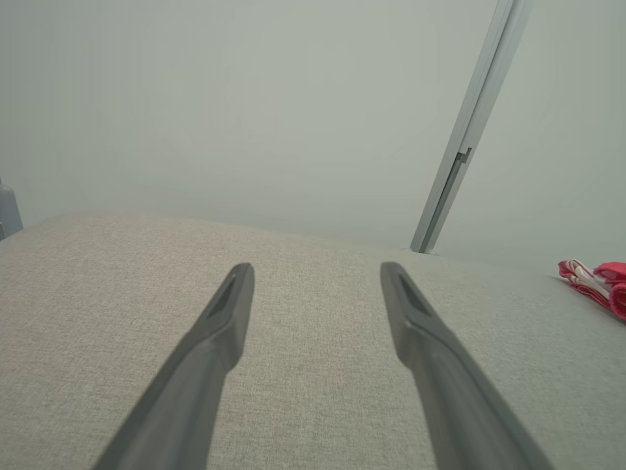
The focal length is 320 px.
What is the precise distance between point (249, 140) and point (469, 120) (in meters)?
0.47

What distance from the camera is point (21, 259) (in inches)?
12.46

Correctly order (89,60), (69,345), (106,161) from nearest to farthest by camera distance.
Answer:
1. (69,345)
2. (89,60)
3. (106,161)

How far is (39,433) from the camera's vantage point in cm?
17.0

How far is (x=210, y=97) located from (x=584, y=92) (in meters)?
0.78

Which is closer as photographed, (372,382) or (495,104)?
(372,382)

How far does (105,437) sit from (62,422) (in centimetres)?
2.8

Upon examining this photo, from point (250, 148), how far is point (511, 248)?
69.9 centimetres

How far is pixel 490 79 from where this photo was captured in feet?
2.11

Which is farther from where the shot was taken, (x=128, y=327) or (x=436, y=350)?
(x=128, y=327)

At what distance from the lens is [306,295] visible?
31.9cm

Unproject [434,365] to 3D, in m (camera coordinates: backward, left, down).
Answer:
(-0.067, -0.026, 0.028)

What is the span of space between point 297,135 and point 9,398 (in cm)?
60.5

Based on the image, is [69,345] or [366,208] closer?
[69,345]

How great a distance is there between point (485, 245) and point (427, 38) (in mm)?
504

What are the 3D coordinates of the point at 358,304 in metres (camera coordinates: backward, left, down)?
(-0.319, -0.046, 0.070)

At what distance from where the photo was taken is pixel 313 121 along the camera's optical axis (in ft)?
2.20

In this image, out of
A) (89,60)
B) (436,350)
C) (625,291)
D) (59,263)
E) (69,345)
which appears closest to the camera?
(436,350)

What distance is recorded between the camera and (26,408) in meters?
0.18

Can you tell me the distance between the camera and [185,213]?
74.7 cm

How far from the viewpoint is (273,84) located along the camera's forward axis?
2.098 ft

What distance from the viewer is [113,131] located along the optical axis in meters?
0.67

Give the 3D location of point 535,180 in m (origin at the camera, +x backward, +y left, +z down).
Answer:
(-0.733, -0.527, -0.130)
